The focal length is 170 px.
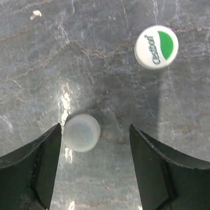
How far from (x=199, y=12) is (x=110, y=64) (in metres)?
0.079

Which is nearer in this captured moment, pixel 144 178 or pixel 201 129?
pixel 144 178

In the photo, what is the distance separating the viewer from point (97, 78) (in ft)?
0.493

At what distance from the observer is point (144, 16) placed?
139mm

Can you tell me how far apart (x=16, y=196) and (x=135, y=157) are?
8.8 centimetres

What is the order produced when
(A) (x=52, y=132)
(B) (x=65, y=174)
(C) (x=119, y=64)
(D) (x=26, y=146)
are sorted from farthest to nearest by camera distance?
1. (B) (x=65, y=174)
2. (C) (x=119, y=64)
3. (A) (x=52, y=132)
4. (D) (x=26, y=146)

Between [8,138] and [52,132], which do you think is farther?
[8,138]

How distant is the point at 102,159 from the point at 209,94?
4.30 inches

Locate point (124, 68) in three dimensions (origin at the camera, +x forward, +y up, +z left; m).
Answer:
(0.147, 0.031, -0.017)

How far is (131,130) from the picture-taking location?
149mm

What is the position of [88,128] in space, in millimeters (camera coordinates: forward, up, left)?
(150, -21, 15)

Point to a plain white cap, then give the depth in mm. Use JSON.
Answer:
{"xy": [82, 132], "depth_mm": 150}

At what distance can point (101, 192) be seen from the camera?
0.167m

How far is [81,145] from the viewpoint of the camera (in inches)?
5.92

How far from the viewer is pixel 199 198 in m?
0.056

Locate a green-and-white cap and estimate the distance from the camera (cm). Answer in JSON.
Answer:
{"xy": [156, 46], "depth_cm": 13.1}

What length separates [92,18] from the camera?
5.62 inches

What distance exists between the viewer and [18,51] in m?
0.153
